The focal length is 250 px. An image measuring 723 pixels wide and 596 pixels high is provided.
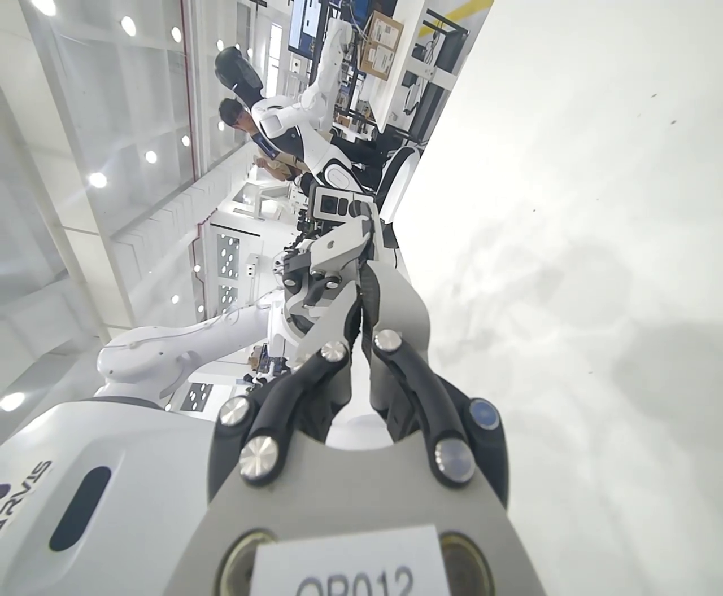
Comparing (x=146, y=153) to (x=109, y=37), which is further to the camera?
(x=146, y=153)

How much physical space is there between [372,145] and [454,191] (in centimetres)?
209.0

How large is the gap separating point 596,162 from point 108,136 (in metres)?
4.63

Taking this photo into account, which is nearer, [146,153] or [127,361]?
[127,361]

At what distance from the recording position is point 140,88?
319.1 cm

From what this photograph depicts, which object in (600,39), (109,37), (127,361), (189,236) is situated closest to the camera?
(600,39)

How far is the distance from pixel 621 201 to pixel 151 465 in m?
0.55

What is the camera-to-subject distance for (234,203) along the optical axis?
4.84m

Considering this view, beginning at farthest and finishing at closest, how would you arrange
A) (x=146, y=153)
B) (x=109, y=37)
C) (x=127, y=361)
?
1. (x=146, y=153)
2. (x=109, y=37)
3. (x=127, y=361)

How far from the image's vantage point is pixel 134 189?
344.8cm

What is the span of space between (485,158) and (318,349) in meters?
0.33

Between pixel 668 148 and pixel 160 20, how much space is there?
5.40m

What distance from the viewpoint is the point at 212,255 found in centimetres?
482.4

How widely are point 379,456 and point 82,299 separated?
4.71 metres

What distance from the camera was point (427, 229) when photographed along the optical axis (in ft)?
1.46

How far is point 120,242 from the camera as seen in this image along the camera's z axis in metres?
3.23

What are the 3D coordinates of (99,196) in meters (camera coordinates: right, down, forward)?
(-3.364, -0.999, 3.013)

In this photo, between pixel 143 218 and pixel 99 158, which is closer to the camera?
pixel 99 158

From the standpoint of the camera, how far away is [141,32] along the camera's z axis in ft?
9.92

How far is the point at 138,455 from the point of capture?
12.53 inches

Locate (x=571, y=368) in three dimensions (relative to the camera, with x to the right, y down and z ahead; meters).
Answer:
(0.135, 0.063, 0.177)

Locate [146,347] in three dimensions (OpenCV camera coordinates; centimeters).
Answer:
(-41.6, 12.3, 45.0)

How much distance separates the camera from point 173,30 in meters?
3.43
